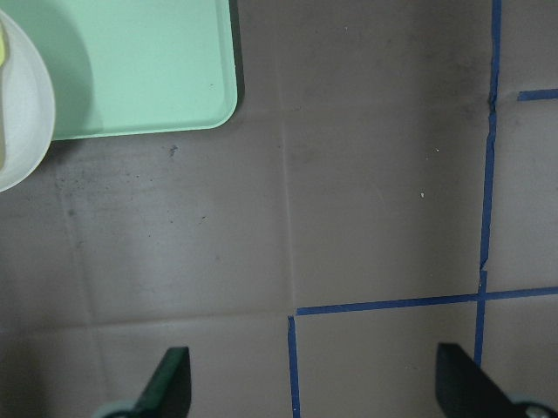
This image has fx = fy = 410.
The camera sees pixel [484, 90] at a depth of 0.43 metres.
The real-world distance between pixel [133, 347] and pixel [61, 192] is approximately 0.21 metres.
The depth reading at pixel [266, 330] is 0.50 metres.
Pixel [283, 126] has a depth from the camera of 0.44 metres.
